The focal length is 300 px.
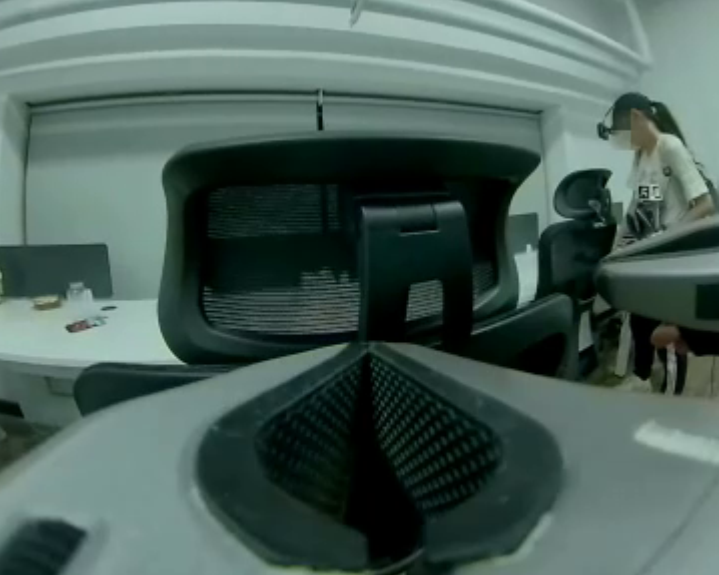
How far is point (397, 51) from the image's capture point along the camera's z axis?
1253mm

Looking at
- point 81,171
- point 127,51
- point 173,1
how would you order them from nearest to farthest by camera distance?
point 173,1, point 127,51, point 81,171

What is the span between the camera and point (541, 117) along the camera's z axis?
184.4 centimetres

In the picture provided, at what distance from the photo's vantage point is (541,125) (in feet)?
6.162

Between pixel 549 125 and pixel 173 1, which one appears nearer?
pixel 173 1

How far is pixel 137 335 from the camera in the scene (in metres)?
0.849

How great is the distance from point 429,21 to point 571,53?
39.85 inches

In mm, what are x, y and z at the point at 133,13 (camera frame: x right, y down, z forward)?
(-1061, -1160, 797)

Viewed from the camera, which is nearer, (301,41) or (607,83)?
(301,41)

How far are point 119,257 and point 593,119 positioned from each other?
11.042 ft

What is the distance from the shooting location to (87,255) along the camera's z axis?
1.029m

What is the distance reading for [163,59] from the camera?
1012 millimetres

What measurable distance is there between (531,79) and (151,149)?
7.666 feet

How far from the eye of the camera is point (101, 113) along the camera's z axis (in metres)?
1.100

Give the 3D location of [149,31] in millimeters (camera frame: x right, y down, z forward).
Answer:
(-981, -1088, 869)

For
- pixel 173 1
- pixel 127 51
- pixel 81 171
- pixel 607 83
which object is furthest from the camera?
pixel 607 83

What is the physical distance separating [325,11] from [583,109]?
2071mm

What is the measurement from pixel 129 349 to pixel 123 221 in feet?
2.950

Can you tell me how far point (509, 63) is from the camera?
1.346m

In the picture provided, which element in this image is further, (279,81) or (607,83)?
(607,83)

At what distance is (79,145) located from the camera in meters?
1.108

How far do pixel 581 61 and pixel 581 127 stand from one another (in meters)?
0.604

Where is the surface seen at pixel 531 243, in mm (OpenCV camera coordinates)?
(1035, -223, 1678)
